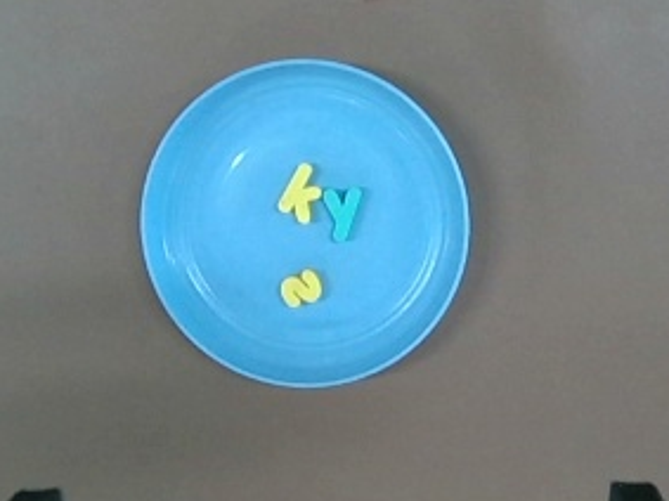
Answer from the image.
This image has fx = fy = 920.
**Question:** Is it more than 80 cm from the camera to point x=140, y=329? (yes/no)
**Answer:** no

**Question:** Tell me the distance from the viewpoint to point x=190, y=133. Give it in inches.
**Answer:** around 21.9 in

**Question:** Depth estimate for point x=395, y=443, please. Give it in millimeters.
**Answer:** around 593 mm

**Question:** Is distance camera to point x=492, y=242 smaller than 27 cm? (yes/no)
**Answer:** no

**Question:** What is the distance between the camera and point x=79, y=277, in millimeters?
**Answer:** around 599 mm

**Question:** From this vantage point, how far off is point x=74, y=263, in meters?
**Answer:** around 0.598 m

